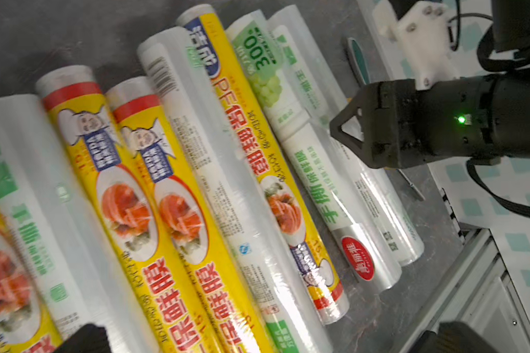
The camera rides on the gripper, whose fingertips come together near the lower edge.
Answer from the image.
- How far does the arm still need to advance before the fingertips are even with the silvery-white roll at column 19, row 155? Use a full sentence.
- Along the gripper's pointing direction, the silvery-white roll at column 19, row 155 lies ahead of the fingertips by 130 mm.
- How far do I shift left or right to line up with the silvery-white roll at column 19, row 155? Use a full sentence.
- In the left-right direction, the silvery-white roll at column 19, row 155 is displaced from the claw by 157 mm to the left.
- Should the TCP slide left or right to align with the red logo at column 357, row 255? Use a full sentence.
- Measured against the claw, the red logo at column 357, row 255 lies right.
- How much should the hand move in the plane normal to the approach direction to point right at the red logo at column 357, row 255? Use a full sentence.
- To center the red logo at column 357, row 255 on the tool axis, the gripper moves 95 mm to the right and 168 mm down.
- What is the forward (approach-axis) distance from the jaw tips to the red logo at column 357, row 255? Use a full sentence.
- The forward distance from the fingertips along the approach axis to the red logo at column 357, row 255 is 216 mm.
